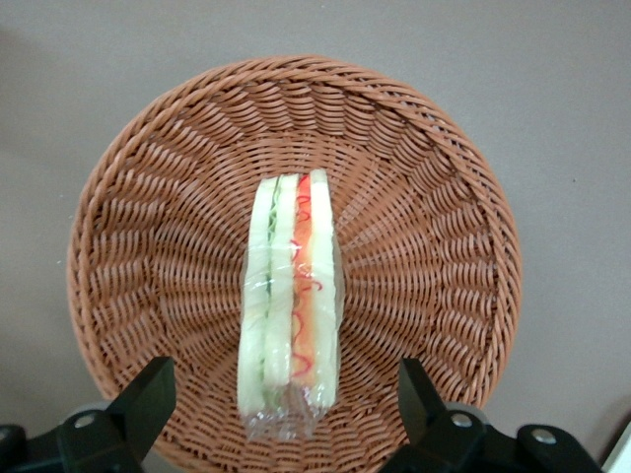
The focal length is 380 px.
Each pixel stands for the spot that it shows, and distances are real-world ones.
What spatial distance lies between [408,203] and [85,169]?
248 mm

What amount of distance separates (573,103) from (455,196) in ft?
0.408

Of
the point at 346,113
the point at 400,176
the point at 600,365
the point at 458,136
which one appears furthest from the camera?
the point at 600,365

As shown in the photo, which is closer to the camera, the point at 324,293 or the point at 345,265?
the point at 324,293

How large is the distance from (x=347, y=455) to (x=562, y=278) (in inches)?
8.26

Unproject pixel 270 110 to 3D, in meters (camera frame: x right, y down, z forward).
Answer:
(-0.032, -0.087, 0.255)

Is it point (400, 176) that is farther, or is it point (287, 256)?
point (400, 176)

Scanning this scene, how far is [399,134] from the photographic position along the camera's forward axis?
0.247m

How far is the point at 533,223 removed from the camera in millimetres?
289

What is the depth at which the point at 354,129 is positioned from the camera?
0.852ft

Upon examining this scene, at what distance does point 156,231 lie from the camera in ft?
0.942

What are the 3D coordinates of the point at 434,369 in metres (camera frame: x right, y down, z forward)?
(0.083, 0.092, 0.274)

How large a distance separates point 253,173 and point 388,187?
0.098 m

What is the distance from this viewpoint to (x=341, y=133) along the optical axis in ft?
0.881

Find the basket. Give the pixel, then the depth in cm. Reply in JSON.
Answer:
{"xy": [425, 247], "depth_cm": 27.8}

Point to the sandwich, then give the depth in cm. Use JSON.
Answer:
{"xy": [290, 295], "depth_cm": 18.9}

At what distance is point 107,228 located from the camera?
0.255 m

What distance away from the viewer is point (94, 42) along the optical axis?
28.3cm

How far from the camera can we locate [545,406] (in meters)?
0.306
